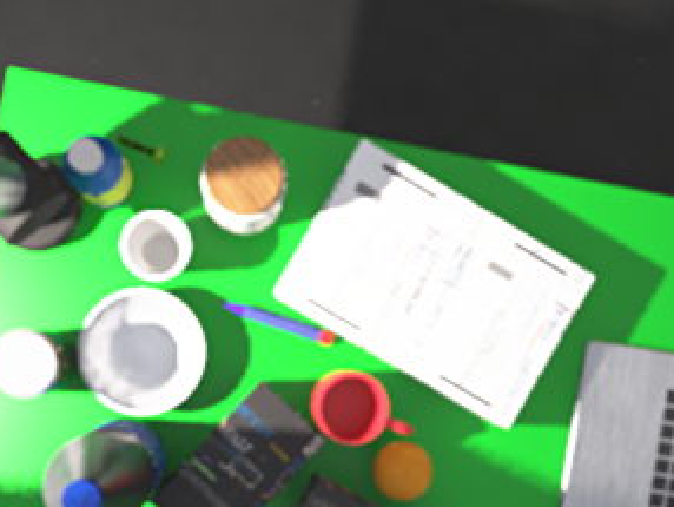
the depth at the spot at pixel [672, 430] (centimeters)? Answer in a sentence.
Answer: The camera's distance to the spot at pixel [672, 430] comes out to 114.5 centimetres.
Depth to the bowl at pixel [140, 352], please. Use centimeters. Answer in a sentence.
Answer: The distance from the camera to the bowl at pixel [140, 352] is 111.1 centimetres.
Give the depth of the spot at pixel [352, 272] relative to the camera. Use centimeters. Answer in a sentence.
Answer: The image puts the spot at pixel [352, 272] at a depth of 108.6 centimetres.
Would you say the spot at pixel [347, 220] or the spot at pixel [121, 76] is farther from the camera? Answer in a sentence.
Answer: From the camera's viewpoint, the farther of the spot at pixel [347, 220] and the spot at pixel [121, 76] is the spot at pixel [121, 76].
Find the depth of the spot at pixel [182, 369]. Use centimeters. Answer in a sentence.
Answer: The distance between the lens and the spot at pixel [182, 369] is 110.6 centimetres.
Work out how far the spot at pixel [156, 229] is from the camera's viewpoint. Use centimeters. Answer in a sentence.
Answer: The camera sees the spot at pixel [156, 229] at a depth of 110.8 centimetres.
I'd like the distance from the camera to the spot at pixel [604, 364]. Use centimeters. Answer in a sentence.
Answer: The spot at pixel [604, 364] has a depth from the camera of 114.6 centimetres.
